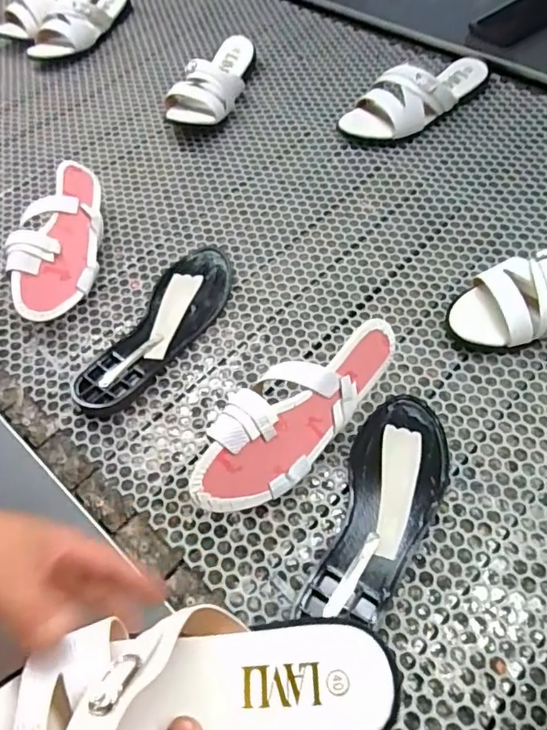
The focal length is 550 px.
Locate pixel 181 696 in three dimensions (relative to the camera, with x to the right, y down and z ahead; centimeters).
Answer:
(-5.2, 18.8, 31.3)

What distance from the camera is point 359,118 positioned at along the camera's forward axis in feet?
2.567

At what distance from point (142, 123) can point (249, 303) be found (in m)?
0.420

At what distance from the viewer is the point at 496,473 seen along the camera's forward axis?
0.516 meters

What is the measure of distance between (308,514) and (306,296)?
263 mm

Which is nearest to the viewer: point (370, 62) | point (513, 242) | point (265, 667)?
point (265, 667)

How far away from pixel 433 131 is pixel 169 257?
1.371 ft

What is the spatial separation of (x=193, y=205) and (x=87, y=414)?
0.350 m

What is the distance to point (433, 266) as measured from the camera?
659 millimetres

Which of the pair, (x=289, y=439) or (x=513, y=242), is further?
(x=513, y=242)

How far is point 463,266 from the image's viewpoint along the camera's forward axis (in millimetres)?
658

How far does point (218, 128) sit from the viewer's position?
2.724 feet

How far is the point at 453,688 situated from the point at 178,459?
30.7cm

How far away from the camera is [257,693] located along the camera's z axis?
301mm

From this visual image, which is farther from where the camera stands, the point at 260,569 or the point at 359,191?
the point at 359,191

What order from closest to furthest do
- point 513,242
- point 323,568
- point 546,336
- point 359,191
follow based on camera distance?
point 323,568
point 546,336
point 513,242
point 359,191

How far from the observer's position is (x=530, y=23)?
2.818 feet

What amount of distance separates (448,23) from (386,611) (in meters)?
1.015

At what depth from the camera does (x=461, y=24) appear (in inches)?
39.39

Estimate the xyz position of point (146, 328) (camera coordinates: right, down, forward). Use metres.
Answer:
(-0.147, -0.041, 0.635)

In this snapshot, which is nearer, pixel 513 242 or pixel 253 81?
pixel 513 242

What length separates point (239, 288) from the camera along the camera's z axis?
66.2 cm

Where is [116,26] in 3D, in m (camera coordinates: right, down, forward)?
(-0.293, -0.630, 1.028)
